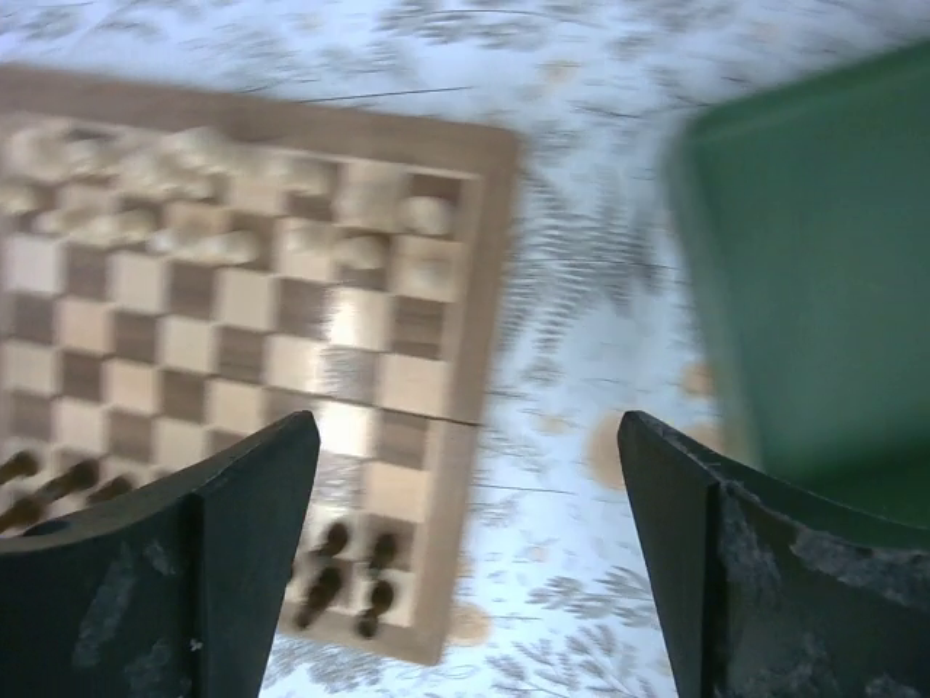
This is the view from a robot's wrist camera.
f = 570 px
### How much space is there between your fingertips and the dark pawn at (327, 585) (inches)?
7.8 inches.

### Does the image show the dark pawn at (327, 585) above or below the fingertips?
Below.

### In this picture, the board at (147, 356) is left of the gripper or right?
Left.

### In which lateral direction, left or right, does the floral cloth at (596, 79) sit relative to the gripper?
Right.

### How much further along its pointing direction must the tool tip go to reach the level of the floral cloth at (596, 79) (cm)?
20.4 centimeters.

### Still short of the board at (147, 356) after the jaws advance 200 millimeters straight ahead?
No.

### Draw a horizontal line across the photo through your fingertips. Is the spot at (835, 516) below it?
Yes.

